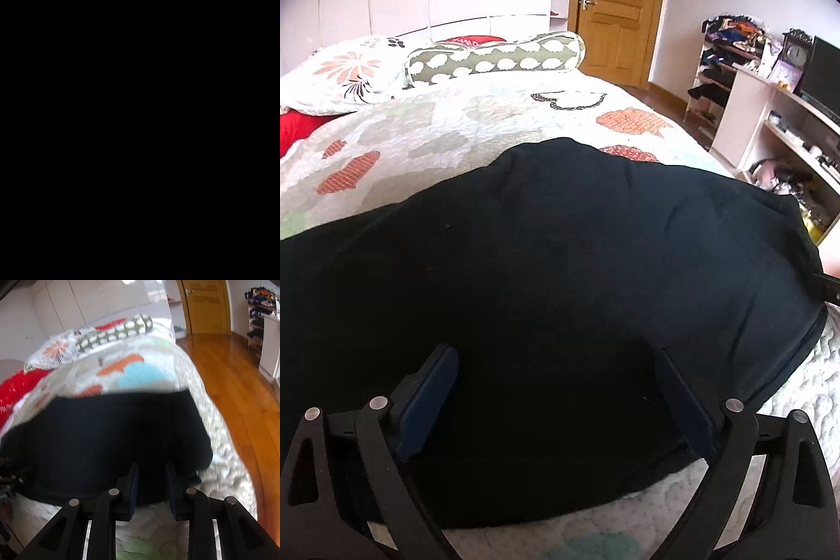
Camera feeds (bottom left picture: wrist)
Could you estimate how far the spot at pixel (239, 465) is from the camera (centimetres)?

12.5cm

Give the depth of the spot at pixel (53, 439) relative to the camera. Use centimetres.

17.6cm

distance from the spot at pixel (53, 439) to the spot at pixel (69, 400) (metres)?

0.086m

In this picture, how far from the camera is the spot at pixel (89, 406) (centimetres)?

20.0cm

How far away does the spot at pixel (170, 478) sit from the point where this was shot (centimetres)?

8.5cm

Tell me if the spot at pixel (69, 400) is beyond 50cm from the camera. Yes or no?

no

